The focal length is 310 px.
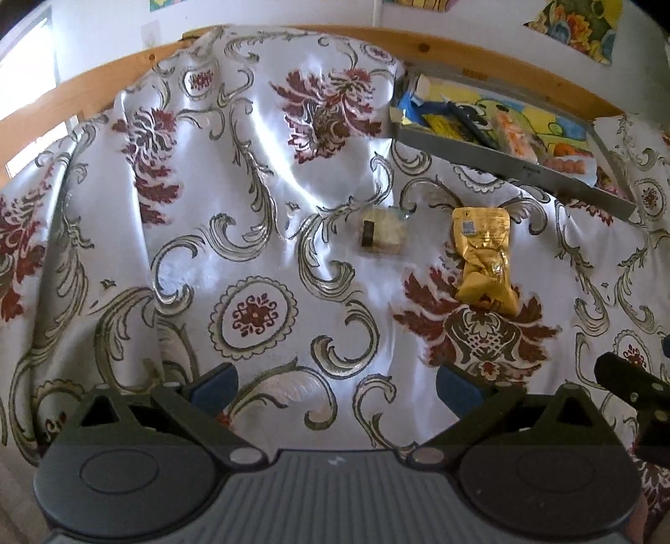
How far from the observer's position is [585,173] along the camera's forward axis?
0.883 feet

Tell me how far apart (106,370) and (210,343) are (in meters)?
0.079

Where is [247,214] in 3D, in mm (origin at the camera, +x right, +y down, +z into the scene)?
(-85, -71, 277)

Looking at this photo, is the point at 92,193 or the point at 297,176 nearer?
the point at 92,193

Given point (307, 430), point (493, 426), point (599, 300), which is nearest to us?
point (493, 426)

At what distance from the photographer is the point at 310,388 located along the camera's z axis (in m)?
0.192

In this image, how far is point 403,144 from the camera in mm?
297

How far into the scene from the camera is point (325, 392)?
194 mm

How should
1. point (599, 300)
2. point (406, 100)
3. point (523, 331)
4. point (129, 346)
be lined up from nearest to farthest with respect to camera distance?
point (129, 346), point (523, 331), point (599, 300), point (406, 100)

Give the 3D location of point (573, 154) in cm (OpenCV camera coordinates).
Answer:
(32.2, -18.7, 30.3)

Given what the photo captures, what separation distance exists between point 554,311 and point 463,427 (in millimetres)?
270

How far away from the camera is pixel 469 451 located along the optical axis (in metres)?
0.057

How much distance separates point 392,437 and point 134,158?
32.7 cm

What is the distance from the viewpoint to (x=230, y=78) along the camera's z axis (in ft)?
0.917

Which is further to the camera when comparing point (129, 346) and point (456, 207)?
point (456, 207)

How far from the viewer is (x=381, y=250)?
274 mm

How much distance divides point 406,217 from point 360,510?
289 millimetres

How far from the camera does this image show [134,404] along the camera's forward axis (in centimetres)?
7.3

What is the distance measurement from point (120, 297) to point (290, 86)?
313mm

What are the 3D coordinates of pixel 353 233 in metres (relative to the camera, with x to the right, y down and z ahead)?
(0.014, -0.053, 0.286)

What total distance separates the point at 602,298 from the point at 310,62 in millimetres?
477

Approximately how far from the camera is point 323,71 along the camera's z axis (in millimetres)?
342

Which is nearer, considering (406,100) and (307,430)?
(307,430)
